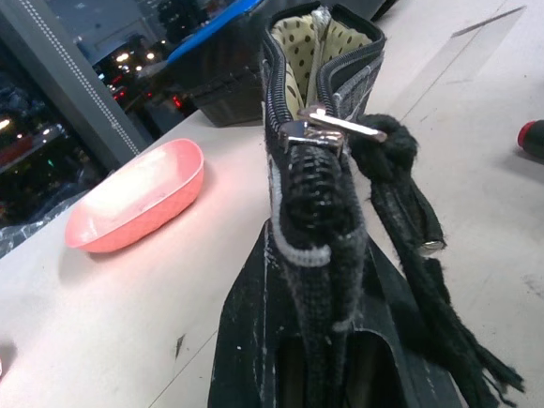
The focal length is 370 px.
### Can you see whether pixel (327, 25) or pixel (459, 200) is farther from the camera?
pixel (459, 200)

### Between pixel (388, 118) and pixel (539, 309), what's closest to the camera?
pixel (388, 118)

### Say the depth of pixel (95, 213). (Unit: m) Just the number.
0.367

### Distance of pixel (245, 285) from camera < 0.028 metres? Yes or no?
no

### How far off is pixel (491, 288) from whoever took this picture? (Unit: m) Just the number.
0.149

